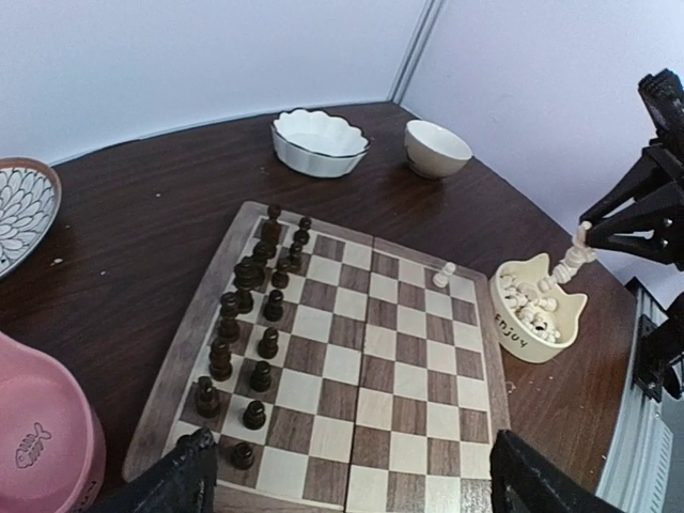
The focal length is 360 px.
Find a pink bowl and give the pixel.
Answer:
(37, 448)

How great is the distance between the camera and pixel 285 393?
0.794 ft

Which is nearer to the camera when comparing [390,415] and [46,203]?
[390,415]

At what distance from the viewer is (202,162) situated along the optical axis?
427 mm

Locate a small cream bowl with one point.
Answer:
(438, 146)

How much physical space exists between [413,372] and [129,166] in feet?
1.331

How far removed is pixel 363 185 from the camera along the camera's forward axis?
0.498m

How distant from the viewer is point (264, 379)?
0.762 ft

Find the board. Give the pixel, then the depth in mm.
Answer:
(438, 353), 308 mm

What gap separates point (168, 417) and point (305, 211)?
0.924 ft

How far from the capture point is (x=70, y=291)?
25.4 cm

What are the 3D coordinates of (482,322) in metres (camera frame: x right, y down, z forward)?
(0.134, 0.056, 0.351)

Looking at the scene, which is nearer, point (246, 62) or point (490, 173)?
point (246, 62)

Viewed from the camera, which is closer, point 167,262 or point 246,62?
point 167,262

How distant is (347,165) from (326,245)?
162mm

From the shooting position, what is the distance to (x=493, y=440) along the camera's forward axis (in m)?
0.261

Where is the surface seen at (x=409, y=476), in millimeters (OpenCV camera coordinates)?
(41, 148, 224)

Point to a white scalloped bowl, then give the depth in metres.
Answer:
(319, 139), 0.527 metres

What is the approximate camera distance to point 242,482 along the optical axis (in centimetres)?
19.0

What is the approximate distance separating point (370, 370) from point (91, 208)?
0.337 meters

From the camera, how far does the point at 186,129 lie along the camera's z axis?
47.3 centimetres
